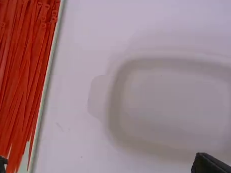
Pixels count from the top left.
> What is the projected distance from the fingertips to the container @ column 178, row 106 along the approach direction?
0.178 m
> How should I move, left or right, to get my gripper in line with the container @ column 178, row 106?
Right
